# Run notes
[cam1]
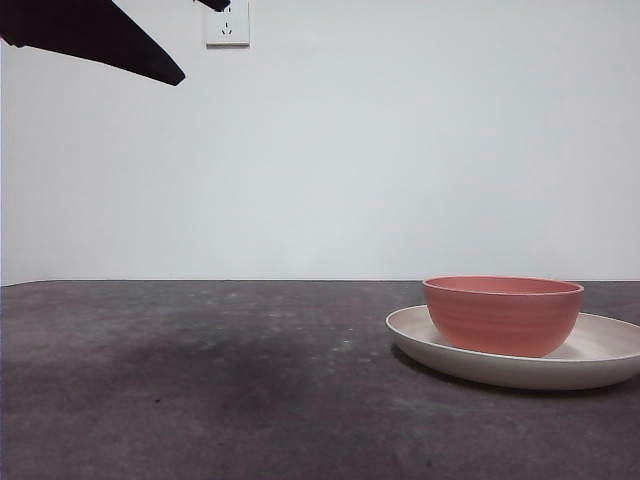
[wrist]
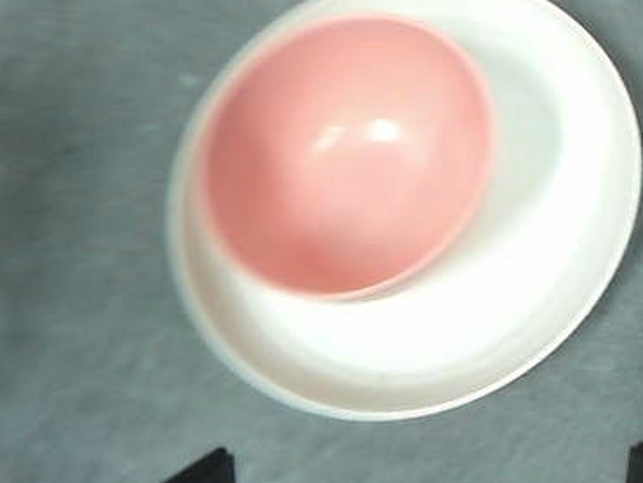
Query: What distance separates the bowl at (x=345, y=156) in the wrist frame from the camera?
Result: 37.9 centimetres
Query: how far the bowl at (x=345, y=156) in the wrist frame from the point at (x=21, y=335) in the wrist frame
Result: 18.3 centimetres
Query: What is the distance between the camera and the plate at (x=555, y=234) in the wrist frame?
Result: 32.8 centimetres
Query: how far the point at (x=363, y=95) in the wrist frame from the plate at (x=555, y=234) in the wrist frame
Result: 11.0 centimetres
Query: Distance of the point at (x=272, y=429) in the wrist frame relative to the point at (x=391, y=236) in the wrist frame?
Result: 10.0 centimetres
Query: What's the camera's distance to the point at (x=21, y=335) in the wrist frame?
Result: 40.9 centimetres
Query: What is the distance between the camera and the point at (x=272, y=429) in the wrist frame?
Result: 34.7 centimetres
